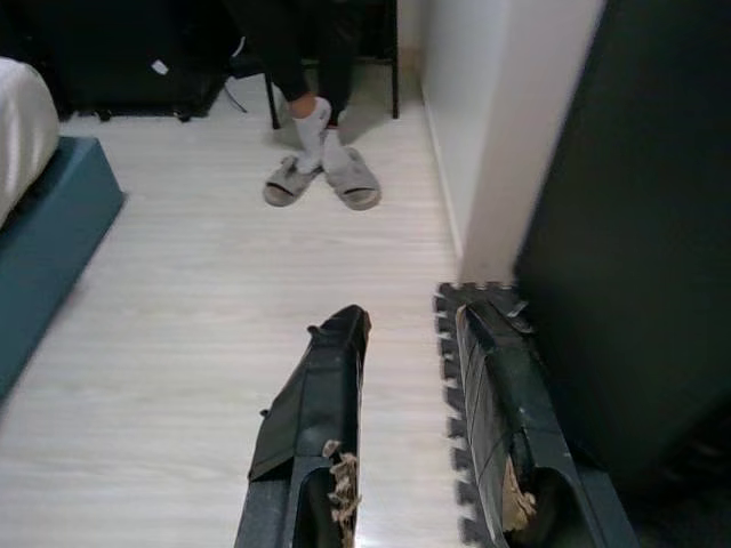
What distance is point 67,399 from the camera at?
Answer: about 883 mm
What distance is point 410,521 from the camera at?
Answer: about 723 mm
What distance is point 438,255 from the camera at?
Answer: about 1097 mm
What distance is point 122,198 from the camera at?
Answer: about 1263 mm
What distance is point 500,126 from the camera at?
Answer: about 736 mm
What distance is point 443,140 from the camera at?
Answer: about 1130 mm
